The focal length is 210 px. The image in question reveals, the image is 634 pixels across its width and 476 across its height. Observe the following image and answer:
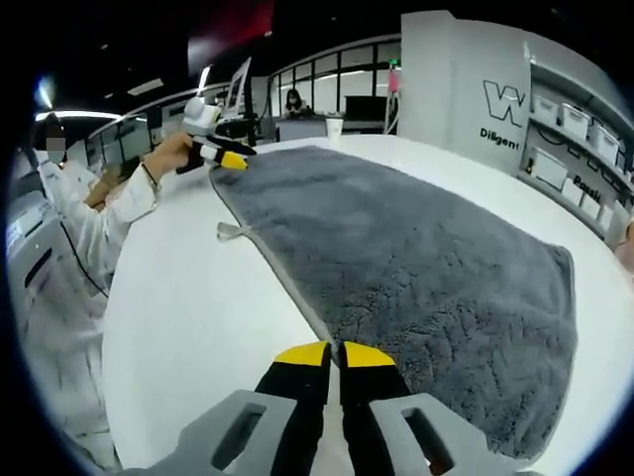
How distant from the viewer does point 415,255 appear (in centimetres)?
19.4

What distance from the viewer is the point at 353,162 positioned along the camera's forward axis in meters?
0.46

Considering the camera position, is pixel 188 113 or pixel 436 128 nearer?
pixel 188 113

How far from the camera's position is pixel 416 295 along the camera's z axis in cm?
15.5

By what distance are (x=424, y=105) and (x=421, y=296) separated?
9.169 ft

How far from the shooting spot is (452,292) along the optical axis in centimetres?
15.5

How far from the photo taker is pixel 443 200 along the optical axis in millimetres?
303

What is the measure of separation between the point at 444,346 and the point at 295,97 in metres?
3.42

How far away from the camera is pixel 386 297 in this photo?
154mm

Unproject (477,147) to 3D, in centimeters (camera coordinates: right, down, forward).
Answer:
(177.1, -119.0, 181.6)

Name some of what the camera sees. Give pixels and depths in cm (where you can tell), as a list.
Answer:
- small loop tag [229, 230]: 23.2 cm
- white sleeve [109, 213]

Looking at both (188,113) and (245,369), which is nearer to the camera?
(245,369)

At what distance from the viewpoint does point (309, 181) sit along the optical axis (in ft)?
1.14

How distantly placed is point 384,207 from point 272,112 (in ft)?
22.89

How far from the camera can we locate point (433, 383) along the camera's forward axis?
97mm

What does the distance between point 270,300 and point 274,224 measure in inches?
4.36

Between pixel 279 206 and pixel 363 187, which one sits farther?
pixel 363 187

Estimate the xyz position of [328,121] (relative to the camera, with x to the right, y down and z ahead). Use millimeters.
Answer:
(-3, -527, 767)
